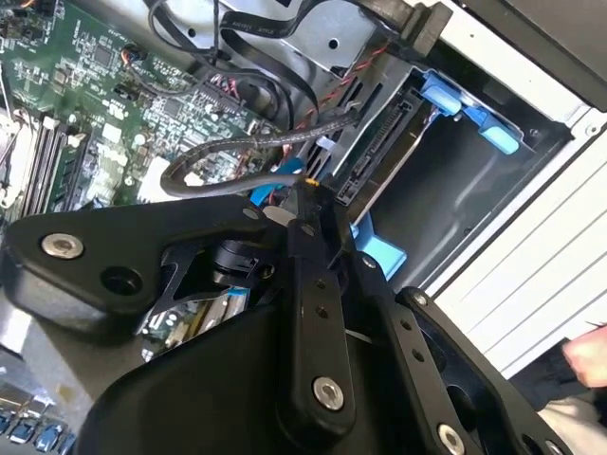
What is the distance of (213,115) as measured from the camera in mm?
293

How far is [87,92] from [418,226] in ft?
0.876

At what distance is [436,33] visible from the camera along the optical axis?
10.7cm

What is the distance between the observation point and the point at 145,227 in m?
0.085

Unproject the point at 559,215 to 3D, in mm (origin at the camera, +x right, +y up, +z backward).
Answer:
(235, 9, -340)

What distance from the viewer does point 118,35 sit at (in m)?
0.270

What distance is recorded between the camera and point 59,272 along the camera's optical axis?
64 millimetres

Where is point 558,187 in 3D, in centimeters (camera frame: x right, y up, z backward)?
(22.5, 3.4, -32.7)

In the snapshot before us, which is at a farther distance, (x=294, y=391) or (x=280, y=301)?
(x=280, y=301)

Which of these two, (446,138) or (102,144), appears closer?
(446,138)

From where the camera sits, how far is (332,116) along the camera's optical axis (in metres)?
0.196

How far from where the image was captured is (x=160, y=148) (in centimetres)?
30.9

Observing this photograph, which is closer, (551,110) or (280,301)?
(280,301)

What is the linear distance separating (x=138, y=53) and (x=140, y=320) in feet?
0.866

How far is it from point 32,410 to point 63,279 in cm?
35.8

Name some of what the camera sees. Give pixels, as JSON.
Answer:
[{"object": "blue wire", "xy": [274, 186]}, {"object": "black sleeved cable", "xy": [257, 141]}]

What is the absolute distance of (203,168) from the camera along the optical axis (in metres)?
0.314

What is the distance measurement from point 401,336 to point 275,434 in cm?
3.9
